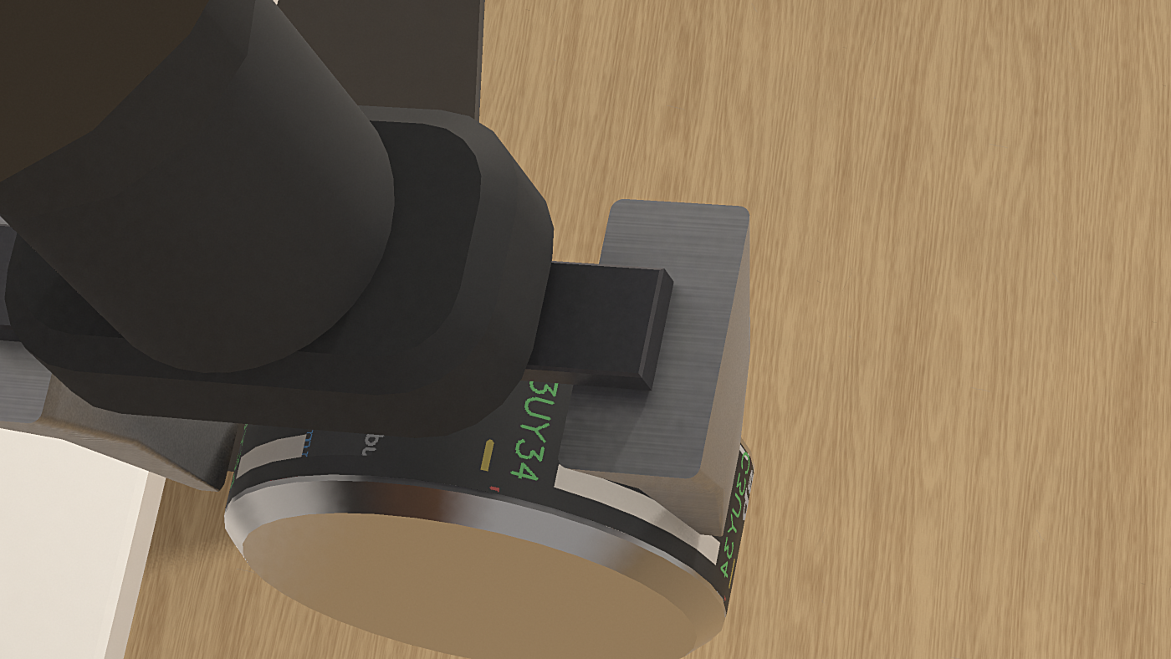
<question>what is distance between the point at (249, 486) and the point at (38, 356)
a) 4 cm
b) 8 cm</question>
<answer>b</answer>
<question>So how far away from us is the point at (249, 486) in this picture?
a) 39 cm
b) 72 cm</question>
<answer>b</answer>
<question>Give me the range from the camera to the point at (1080, 413).
a) 359 cm
b) 207 cm</question>
<answer>b</answer>
<question>Identify the one closer to the camera: the point at (971, 384) or the point at (38, 356).
a) the point at (971, 384)
b) the point at (38, 356)</question>
<answer>b</answer>
<question>What depth does the camera see the point at (749, 408) at?
a) 332 cm
b) 206 cm</question>
<answer>b</answer>
<question>Any idea how far the point at (1080, 413) is from the point at (207, 49)?
a) 97 cm
b) 153 cm
c) 240 cm</question>
<answer>b</answer>
